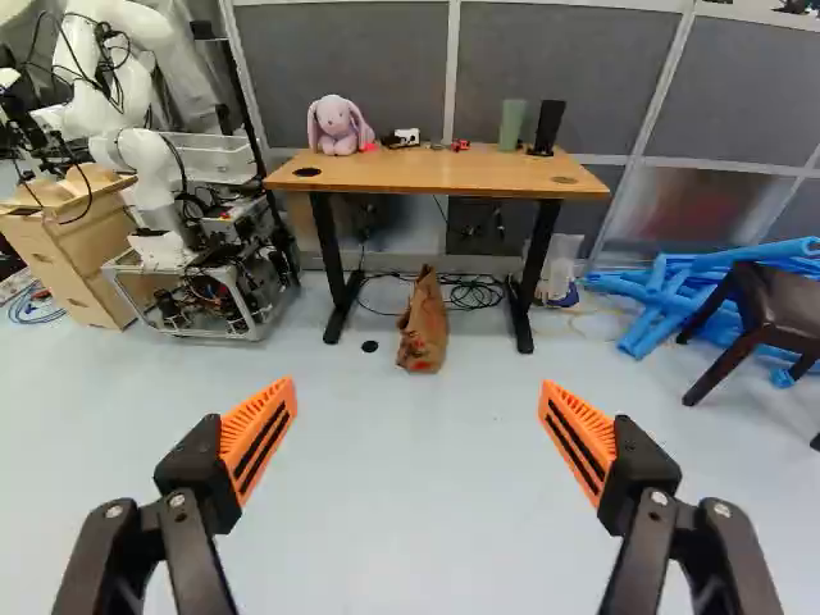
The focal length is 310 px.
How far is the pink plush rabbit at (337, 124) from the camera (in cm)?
114.2
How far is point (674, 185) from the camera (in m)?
1.488
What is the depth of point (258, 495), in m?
0.910
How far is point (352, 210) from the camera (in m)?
1.634
